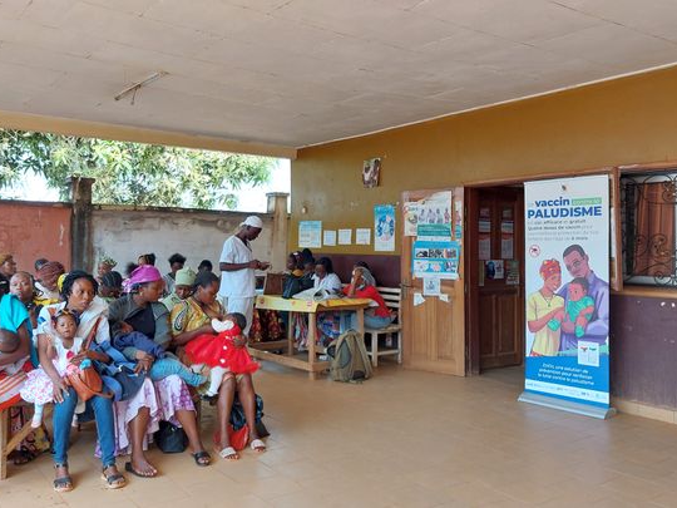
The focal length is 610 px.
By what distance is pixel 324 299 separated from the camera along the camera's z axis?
628 cm

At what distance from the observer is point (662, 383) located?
4758 millimetres

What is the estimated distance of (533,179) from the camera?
5.52 metres

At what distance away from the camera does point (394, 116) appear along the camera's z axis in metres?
6.56

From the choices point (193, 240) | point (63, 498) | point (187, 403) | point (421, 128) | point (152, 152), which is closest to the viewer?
point (63, 498)

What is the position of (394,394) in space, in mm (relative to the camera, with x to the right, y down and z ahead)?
(505, 1274, 5513)

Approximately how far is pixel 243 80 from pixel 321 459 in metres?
3.19

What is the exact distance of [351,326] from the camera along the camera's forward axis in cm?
666

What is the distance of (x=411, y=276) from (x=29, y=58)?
4.21 m

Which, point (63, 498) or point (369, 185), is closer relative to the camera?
point (63, 498)

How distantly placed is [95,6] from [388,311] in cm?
437

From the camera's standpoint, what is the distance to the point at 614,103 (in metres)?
5.01

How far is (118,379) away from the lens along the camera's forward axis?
348 cm

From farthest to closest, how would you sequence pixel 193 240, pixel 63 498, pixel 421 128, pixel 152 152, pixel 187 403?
pixel 152 152 > pixel 193 240 > pixel 421 128 > pixel 187 403 > pixel 63 498

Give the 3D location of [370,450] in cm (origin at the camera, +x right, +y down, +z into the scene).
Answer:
(21, 129, 397)

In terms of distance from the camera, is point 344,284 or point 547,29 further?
point 344,284

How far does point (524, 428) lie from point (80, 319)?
3.17 m

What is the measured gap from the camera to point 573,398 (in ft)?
16.5

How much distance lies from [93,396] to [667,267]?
4.28m

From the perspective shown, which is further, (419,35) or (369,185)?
(369,185)

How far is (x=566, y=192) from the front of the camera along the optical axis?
5.14 meters

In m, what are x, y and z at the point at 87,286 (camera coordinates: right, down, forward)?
(-1.42, 0.18, 3.42)

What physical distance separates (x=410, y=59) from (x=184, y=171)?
9468 millimetres
